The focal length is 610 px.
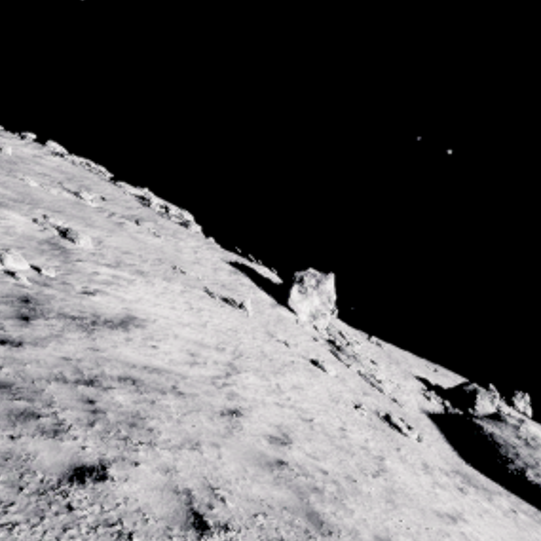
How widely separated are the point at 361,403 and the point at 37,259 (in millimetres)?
12300

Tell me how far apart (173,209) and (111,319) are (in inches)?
1166

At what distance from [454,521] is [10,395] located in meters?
8.54

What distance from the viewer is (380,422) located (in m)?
21.8

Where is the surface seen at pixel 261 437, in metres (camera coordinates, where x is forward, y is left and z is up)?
(9.74, 0.16, -2.77)

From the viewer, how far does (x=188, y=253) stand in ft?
107

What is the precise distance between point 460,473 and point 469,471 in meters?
2.49

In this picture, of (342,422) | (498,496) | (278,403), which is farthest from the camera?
(498,496)

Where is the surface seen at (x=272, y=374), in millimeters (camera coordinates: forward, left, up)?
(18270, -42, -3246)

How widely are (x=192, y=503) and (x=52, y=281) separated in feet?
35.3

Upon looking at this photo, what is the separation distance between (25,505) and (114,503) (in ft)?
2.63

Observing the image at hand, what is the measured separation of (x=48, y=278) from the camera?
15102mm

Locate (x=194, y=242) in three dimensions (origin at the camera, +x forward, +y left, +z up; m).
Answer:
(37.14, 4.66, 1.57)

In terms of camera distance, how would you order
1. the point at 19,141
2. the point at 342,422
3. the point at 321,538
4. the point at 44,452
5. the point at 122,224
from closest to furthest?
1. the point at 44,452
2. the point at 321,538
3. the point at 342,422
4. the point at 122,224
5. the point at 19,141

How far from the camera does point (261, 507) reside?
632 cm

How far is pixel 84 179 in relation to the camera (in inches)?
1512

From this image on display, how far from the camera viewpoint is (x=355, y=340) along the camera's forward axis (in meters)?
37.6

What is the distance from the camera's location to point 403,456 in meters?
16.8

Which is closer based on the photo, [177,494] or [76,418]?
[177,494]

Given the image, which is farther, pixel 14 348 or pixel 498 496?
pixel 498 496

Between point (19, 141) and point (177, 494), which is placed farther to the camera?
point (19, 141)

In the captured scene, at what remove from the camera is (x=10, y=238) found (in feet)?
55.7

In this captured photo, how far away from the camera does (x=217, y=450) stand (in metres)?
7.67
